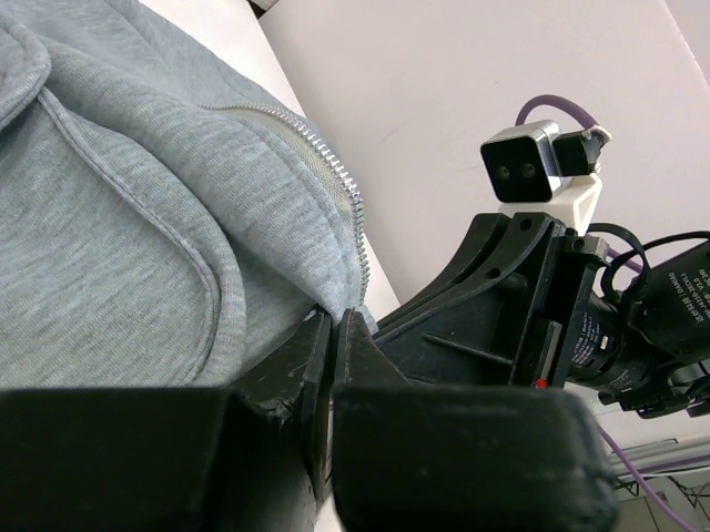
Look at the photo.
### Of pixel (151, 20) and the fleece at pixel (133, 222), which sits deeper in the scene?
Pixel (151, 20)

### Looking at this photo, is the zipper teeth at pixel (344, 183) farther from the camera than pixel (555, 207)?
No

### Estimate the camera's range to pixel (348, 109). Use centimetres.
82.4cm

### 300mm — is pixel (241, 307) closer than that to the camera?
Yes

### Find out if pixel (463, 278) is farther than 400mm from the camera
No

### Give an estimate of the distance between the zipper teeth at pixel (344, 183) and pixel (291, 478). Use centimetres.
11.3cm

